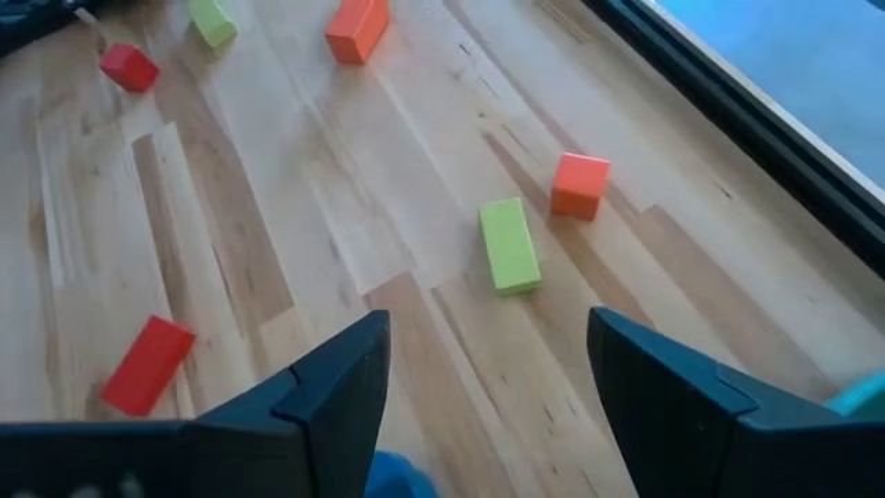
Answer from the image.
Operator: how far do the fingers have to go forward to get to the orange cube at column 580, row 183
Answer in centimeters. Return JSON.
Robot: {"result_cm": 18.5}
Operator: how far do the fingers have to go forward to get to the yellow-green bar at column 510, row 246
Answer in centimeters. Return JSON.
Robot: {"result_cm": 17.8}
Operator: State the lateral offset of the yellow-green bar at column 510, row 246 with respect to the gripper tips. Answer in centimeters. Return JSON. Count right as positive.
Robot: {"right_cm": 2.7}
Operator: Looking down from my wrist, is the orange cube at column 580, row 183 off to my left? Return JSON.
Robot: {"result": false}
